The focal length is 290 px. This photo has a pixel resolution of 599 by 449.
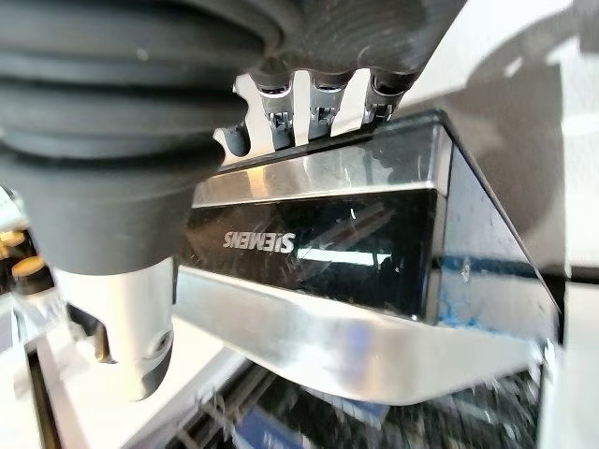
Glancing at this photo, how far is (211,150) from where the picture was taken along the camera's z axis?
64 mm

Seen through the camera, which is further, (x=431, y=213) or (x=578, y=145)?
(x=578, y=145)

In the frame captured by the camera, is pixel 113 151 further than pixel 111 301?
No

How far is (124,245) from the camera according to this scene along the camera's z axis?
7.2 centimetres

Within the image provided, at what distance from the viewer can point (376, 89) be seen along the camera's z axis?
11.9 cm

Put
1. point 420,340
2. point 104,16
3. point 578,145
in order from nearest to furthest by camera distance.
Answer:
1. point 104,16
2. point 420,340
3. point 578,145

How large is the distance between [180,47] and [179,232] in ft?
0.15

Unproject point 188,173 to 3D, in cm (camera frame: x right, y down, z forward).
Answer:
(-2.0, -1.3, 6.1)

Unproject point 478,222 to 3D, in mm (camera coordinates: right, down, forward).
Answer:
(72, -6, 111)

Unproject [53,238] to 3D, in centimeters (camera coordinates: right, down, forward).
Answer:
(-5.2, 0.0, 6.7)

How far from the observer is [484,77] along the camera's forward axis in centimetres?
44.4

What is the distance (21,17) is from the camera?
4.0 centimetres

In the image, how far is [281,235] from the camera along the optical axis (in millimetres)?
119

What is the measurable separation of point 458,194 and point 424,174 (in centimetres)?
1.7

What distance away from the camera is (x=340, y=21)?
6.5 centimetres

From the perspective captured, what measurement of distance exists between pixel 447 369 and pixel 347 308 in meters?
0.06

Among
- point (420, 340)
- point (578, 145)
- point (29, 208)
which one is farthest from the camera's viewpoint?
point (578, 145)

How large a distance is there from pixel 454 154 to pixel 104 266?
0.11 metres

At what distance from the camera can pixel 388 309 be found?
0.258ft

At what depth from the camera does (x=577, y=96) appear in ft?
1.28

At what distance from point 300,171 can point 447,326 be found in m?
0.08

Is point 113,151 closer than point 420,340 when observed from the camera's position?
Yes

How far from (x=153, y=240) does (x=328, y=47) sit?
2.49 inches
